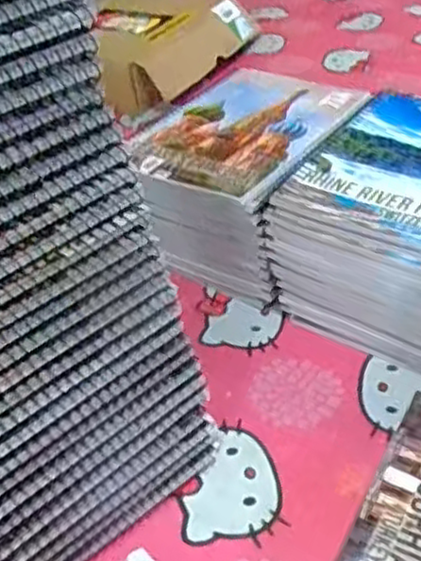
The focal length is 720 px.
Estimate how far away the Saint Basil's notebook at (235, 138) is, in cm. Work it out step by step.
Endpoints: (130, 150), (368, 95)
True span ≈ 21.2 cm
Span in the image = √((368 - 130)² + (150 - 95)²) = 244 px
Distance from the camera = focal length · true span / span in the image = 720 · 21.2 / 244 = 62.6 cm
